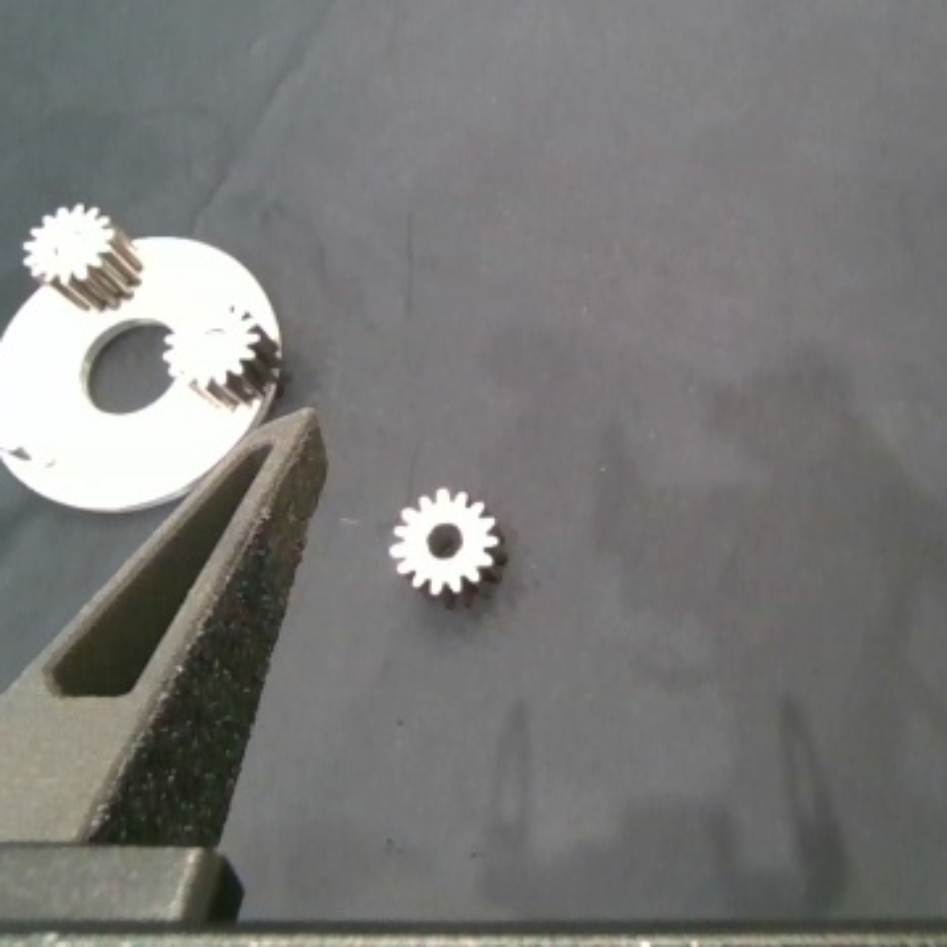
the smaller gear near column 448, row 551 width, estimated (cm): 3.8
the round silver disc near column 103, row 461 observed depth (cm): 38.1
